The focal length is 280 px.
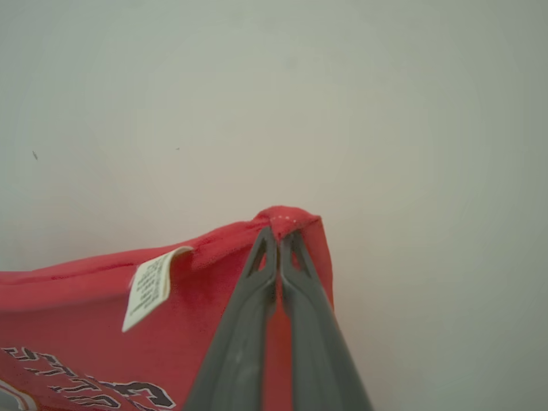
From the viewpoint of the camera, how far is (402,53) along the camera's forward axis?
6.90 inches

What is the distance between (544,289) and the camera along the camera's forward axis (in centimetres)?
19.3

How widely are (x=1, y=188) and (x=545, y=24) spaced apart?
19.89 inches

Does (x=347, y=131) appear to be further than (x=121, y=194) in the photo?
No

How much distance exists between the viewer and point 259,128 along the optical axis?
216 millimetres

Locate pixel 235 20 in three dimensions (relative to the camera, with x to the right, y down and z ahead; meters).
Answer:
(-0.027, -0.130, 0.197)

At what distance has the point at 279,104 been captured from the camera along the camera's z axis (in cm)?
20.6

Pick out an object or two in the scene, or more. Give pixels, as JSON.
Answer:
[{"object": "garment", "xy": [66, 310]}, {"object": "white care label", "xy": [151, 288]}]

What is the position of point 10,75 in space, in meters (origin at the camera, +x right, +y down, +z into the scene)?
(-0.253, -0.126, 0.271)

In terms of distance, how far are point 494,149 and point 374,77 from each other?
0.092 metres

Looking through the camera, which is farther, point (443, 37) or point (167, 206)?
point (167, 206)

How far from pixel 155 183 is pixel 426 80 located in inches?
9.01

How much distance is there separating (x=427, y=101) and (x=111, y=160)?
265 millimetres

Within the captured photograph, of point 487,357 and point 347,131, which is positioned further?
point 487,357

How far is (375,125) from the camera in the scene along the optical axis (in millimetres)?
191

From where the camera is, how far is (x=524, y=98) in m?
0.161

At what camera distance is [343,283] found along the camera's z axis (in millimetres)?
238

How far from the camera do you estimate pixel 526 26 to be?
0.505 ft
